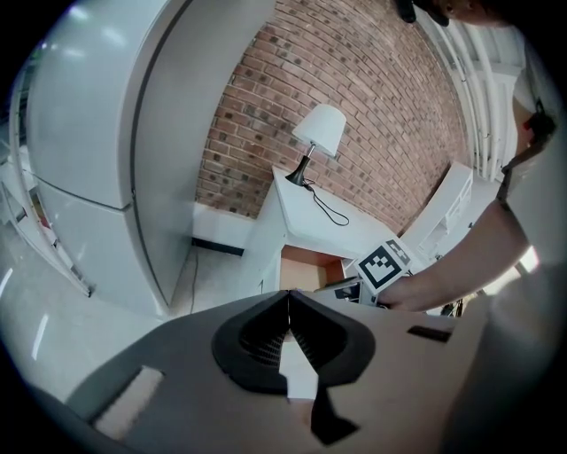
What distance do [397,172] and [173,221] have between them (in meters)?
1.57

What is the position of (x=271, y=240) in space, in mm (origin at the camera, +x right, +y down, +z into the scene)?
(-48, 53, 456)

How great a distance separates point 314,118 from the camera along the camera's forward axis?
446mm

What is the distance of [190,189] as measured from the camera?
59.3cm

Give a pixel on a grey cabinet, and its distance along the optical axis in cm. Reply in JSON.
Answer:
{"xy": [169, 150], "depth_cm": 28.0}

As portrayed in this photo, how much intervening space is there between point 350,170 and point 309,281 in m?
0.79

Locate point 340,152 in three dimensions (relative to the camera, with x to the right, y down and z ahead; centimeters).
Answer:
(35.6, -46.9, 77.2)

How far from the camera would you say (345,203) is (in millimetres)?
916

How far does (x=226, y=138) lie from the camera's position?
0.62 meters

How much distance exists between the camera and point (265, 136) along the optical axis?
65.0cm

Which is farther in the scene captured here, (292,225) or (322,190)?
(322,190)

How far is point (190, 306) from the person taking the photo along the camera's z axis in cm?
60.4

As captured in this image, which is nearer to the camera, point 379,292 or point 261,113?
point 379,292

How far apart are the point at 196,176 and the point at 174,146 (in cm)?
34.1

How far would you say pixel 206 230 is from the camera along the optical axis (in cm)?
88.4

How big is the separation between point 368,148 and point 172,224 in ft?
4.01

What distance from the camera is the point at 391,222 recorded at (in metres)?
1.28

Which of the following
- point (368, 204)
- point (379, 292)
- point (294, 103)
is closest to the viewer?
point (379, 292)
